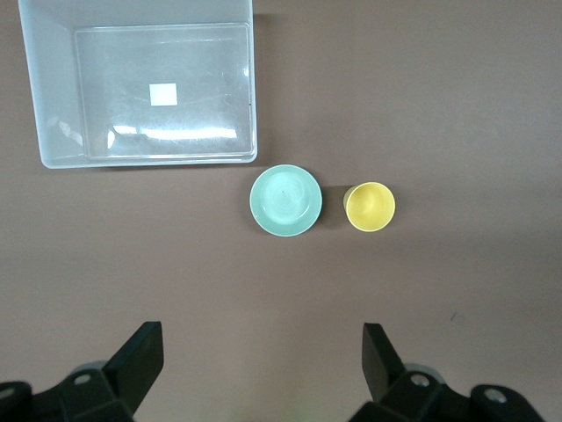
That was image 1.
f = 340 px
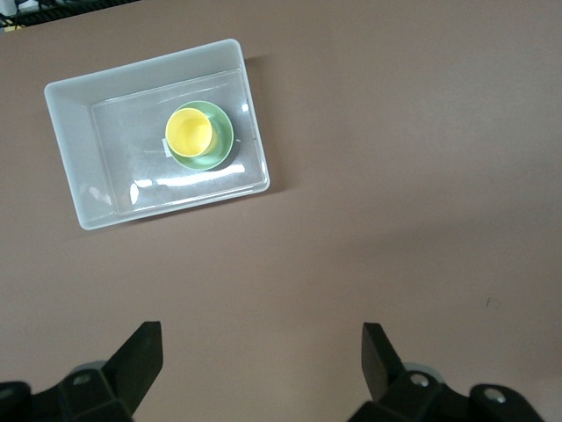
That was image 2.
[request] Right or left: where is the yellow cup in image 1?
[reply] right
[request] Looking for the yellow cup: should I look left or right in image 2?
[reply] left
